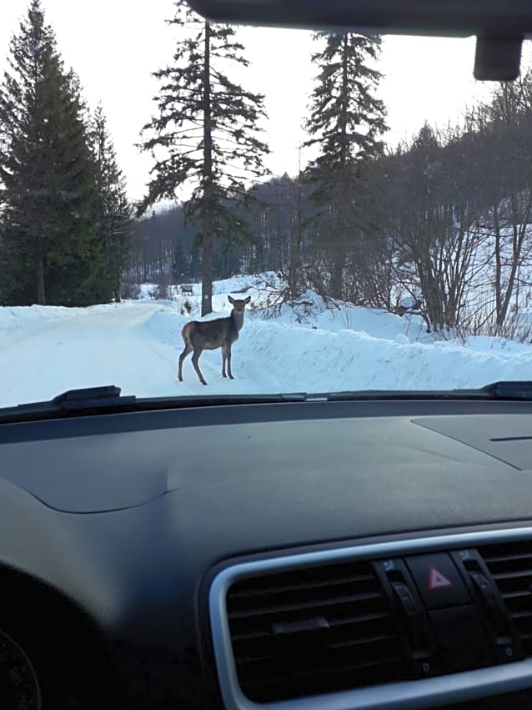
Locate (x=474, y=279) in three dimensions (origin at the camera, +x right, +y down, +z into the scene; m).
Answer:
(4.74, -1.70, 14.51)

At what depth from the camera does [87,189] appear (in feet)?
124

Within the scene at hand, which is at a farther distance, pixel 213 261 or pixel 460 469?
pixel 213 261

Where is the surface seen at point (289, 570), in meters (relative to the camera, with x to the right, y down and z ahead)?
(0.06, 0.58, 1.74)

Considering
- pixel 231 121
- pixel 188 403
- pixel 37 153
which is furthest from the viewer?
pixel 37 153

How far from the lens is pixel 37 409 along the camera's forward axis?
11.0 feet

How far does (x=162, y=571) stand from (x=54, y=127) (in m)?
36.0

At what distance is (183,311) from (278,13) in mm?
28945

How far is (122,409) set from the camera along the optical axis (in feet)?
11.6

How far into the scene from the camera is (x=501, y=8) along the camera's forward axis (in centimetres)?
242

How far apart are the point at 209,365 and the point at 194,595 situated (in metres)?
12.1

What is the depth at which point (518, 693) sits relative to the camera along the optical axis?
1.69 metres

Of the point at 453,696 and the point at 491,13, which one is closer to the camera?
the point at 453,696

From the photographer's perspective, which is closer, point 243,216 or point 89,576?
point 89,576

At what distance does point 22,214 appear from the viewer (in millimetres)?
30432

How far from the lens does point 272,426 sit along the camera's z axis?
3.38m

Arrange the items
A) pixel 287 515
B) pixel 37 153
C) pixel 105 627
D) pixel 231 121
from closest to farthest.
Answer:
pixel 105 627 → pixel 287 515 → pixel 231 121 → pixel 37 153

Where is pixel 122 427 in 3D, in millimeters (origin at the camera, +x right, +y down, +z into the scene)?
(-746, 376, 3329)

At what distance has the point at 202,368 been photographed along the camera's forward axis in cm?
1322

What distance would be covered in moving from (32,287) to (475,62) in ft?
131

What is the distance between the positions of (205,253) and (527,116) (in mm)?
15586

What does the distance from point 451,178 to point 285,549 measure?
1417cm

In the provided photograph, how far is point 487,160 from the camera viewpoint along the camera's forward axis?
14483mm
